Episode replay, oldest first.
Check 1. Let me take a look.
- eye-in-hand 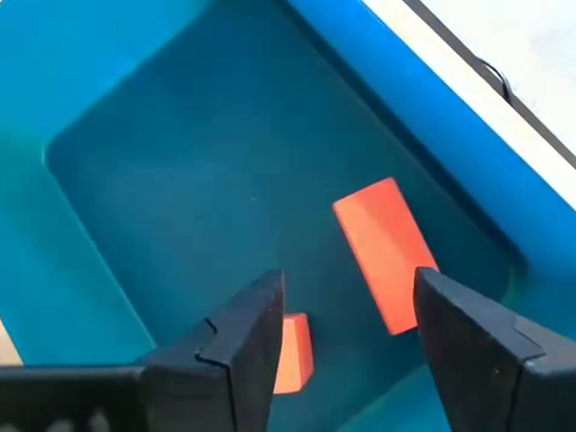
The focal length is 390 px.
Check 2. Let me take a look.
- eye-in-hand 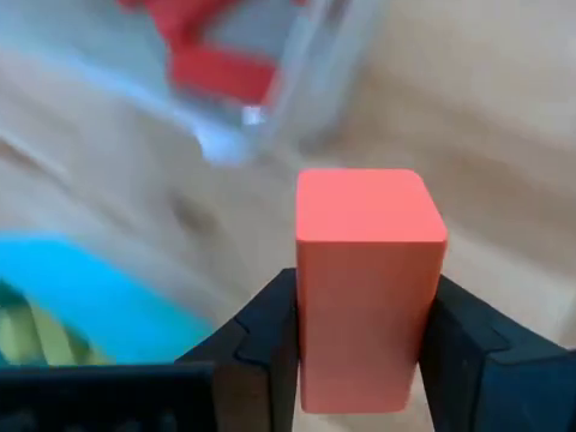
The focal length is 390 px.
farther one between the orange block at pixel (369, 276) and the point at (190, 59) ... point at (190, 59)
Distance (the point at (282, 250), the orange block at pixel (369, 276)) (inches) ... 6.0
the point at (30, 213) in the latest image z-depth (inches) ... 12.2
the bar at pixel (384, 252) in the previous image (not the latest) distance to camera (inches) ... 6.3
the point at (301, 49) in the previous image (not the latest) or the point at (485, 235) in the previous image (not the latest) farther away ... point at (301, 49) in the previous image (not the latest)
